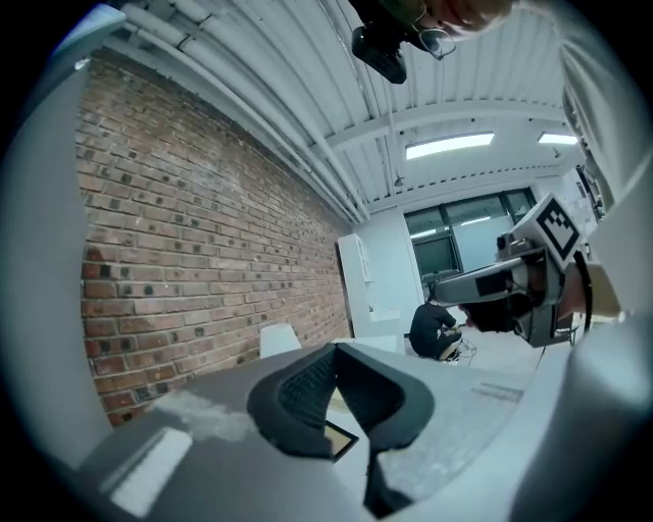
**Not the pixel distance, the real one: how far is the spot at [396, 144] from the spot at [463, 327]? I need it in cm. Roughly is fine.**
314 cm

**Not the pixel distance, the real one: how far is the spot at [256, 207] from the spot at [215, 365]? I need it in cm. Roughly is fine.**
92 cm

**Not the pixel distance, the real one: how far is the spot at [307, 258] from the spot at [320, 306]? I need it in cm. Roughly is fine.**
46 cm

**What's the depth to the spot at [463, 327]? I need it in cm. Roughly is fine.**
211 cm

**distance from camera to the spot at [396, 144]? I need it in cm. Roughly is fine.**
156 cm

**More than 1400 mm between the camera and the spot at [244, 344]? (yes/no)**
no

